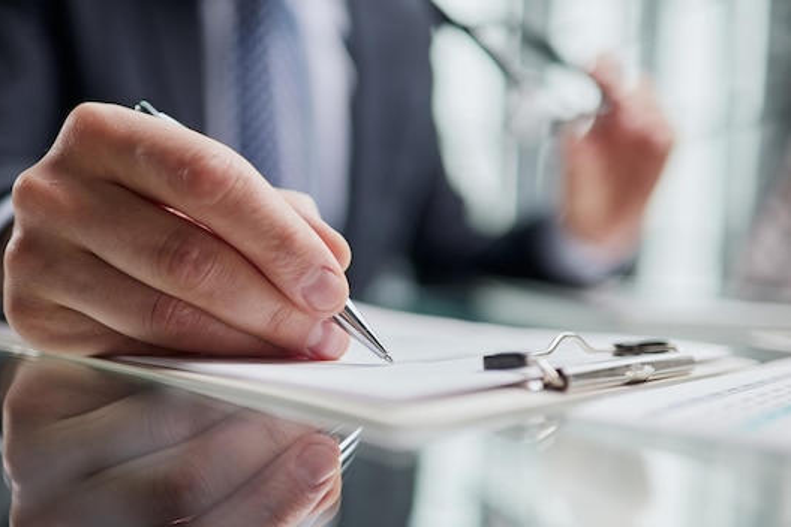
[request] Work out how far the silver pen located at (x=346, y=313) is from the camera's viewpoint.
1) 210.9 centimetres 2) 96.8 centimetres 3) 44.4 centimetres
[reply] 3
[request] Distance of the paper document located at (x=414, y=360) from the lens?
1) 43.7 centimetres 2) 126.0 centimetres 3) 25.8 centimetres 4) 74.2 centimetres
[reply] 1
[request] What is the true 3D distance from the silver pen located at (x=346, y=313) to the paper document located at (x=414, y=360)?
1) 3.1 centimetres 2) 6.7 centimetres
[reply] 1
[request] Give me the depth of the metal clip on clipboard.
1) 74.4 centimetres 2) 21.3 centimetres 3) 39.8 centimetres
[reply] 3
